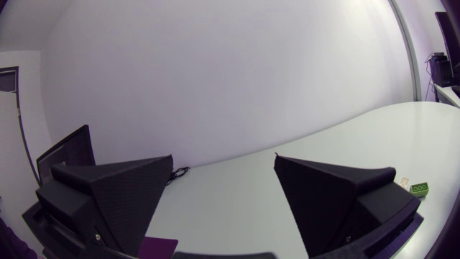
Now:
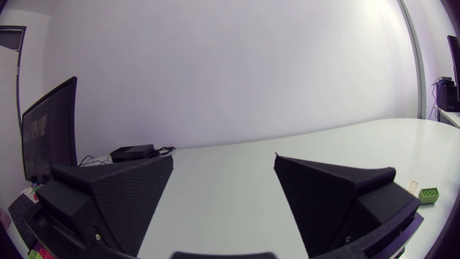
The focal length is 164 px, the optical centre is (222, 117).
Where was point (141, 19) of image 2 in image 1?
[134, 48]
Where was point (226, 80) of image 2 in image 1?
[226, 98]
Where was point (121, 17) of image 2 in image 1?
[114, 48]
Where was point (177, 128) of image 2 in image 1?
[189, 148]
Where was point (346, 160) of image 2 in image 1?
[344, 159]
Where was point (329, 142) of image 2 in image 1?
[329, 142]
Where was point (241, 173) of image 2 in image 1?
[253, 184]
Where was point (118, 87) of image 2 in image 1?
[124, 117]
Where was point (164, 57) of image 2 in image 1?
[164, 83]
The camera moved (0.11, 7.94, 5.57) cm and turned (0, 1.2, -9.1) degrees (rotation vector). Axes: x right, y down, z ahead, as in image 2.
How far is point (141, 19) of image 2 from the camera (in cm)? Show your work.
In image 1: (134, 48)
Lens distortion: too large to triangulate
Depth ≈ 71.0 cm
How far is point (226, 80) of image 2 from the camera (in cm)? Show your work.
In image 1: (226, 98)
Lens distortion: small
With the camera's turn undone = (226, 98) rotated by (0, -1.2, 9.1) degrees = (226, 99)
Disparity in y = 99 - 80 = 19 px
Pixels from centre = 99 - 117 = -18 px
Depth = (focal length * move down - pixels from centre * move ahead) / disparity = (164 * 7.94 - (-18) * 5.57) / 19 = (1302.16 - (-100.26)) / 19 = 1402.42 / 19 = 73.8 cm
